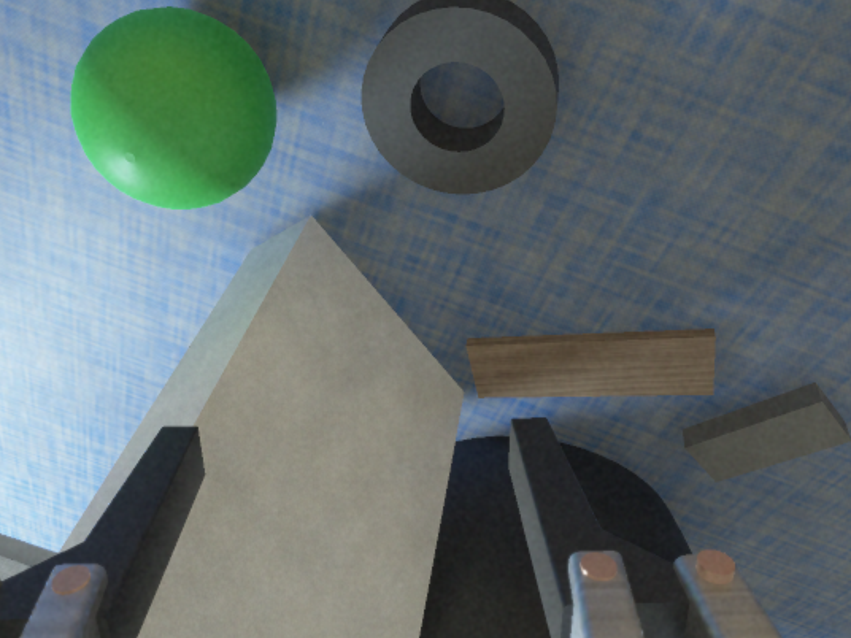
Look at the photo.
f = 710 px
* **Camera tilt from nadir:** 42°
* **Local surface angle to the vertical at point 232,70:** 12°
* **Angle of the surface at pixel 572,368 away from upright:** 90°
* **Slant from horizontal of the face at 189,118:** 39°
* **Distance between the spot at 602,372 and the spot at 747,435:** 2.8 in
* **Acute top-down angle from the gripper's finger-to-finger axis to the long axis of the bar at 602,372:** 12°
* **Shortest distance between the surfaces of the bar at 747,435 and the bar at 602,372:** 0.7 in
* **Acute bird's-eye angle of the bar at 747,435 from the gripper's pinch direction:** 42°
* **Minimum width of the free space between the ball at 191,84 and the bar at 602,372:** 4.9 in
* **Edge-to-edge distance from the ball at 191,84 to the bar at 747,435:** 9.0 in
